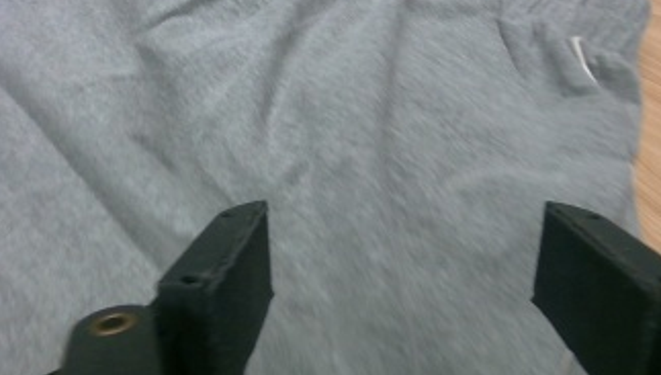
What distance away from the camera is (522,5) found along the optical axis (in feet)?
0.818

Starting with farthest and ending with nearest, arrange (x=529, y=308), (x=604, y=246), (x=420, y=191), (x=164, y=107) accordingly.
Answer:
(x=164, y=107)
(x=420, y=191)
(x=529, y=308)
(x=604, y=246)

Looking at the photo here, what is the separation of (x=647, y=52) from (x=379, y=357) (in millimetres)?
246

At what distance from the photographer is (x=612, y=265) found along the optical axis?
7.3cm

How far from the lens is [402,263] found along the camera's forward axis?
166mm

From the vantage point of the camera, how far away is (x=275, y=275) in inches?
6.79

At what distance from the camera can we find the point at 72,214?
0.191m

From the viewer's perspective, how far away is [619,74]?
22.4 cm

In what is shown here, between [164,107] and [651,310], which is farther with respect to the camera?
[164,107]

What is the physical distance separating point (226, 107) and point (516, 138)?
140mm

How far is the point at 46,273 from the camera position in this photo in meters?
0.176

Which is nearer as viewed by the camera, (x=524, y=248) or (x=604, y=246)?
(x=604, y=246)

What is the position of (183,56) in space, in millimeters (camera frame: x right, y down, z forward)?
(-79, -70, 248)

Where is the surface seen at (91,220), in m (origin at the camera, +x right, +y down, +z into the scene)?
(-0.098, 0.014, 0.189)

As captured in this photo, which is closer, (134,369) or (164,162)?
(134,369)

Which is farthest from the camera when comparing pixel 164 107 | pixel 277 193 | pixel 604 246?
pixel 164 107

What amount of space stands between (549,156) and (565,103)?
1.46 inches

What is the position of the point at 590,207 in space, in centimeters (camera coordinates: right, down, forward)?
(10.5, 0.8, 17.1)

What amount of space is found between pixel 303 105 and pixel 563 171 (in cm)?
12.3

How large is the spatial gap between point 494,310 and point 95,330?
5.14 inches

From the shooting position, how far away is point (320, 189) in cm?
19.3

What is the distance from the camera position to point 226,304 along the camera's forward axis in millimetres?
72

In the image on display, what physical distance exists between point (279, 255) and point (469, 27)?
15.8 cm
